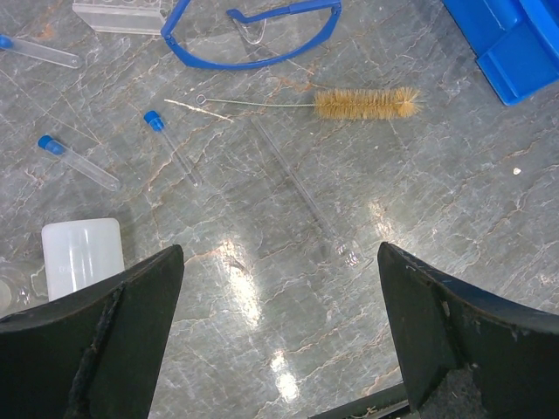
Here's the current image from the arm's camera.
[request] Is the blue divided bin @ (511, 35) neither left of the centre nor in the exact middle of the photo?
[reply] Yes.
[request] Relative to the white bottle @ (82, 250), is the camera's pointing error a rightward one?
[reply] Yes.
